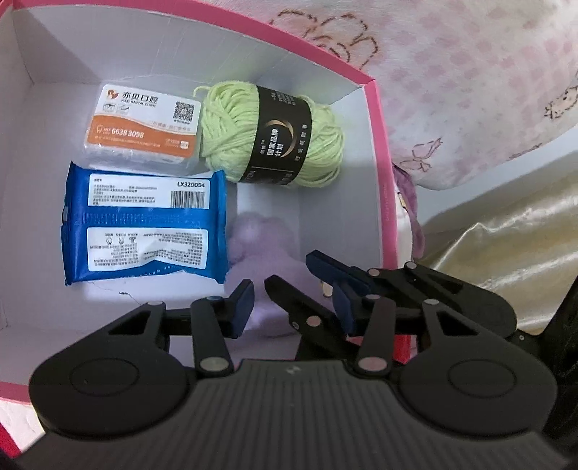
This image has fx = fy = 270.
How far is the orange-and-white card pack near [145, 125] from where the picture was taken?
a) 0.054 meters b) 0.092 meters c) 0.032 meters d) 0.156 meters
d) 0.156 meters
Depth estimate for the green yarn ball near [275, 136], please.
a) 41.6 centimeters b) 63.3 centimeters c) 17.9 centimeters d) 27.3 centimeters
c) 17.9 centimeters
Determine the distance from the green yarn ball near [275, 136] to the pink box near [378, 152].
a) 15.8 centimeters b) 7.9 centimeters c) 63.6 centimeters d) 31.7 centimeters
b) 7.9 centimeters
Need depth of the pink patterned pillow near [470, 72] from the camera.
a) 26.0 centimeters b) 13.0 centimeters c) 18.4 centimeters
c) 18.4 centimeters
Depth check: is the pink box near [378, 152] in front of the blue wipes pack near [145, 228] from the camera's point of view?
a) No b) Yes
a) No
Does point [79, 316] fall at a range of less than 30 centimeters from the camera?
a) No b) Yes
b) Yes
